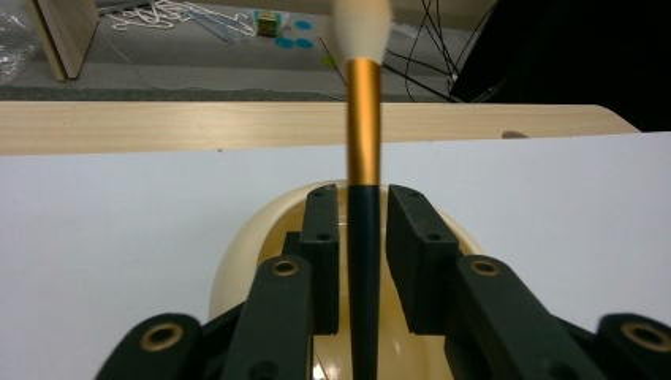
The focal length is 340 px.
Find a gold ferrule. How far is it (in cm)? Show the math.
Pixel: (364, 117)
Endpoints: (363, 59), (363, 184)
Apparent size = 184 − 59 = 125 px
Real size ≈ 3.2 cm
Distance = focal length × real size ÷ apparent size = 340 × 3.2 ÷ 125 = 8.7 cm
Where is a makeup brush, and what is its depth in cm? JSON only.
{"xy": [361, 16], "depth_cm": 8.7}
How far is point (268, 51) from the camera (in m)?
1.837
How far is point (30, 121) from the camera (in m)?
0.292
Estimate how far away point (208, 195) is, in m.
0.247
